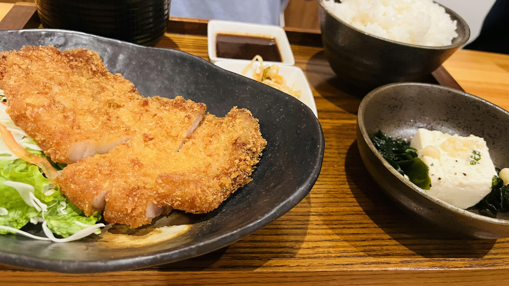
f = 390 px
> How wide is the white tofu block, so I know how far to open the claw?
5 centimetres
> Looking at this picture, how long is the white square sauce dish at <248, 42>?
8 centimetres
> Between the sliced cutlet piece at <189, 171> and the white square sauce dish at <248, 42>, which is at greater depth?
the white square sauce dish
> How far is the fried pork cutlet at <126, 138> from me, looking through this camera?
21 centimetres
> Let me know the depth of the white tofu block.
24 centimetres
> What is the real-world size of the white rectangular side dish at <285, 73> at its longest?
8 centimetres
